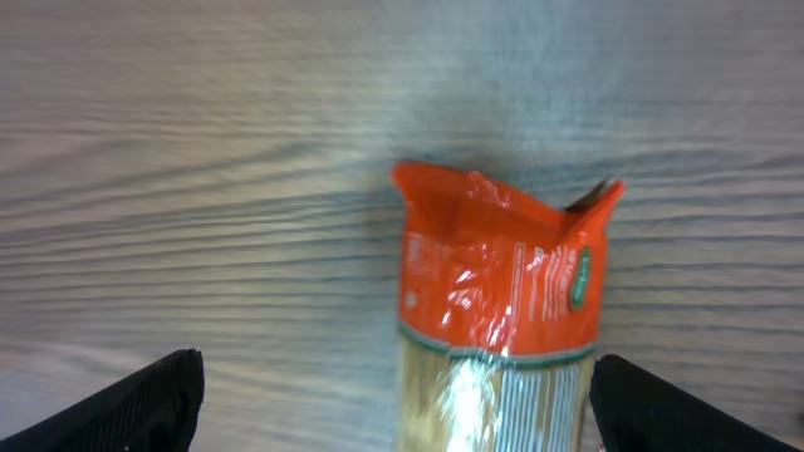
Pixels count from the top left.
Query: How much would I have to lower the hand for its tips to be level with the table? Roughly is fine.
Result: ~10 cm
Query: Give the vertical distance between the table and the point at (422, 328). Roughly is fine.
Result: ~3 cm
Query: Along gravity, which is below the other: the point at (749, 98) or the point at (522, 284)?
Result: The point at (749, 98)
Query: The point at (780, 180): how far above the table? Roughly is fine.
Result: ~0 cm
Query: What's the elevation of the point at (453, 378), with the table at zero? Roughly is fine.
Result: ~4 cm
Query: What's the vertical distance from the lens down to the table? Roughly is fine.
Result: ~18 cm
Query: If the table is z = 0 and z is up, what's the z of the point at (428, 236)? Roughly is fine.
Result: ~3 cm
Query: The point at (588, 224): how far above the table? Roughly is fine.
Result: ~3 cm
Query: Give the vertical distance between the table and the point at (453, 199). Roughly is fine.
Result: ~2 cm
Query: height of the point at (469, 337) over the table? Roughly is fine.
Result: ~4 cm
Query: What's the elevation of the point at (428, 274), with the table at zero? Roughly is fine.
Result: ~3 cm
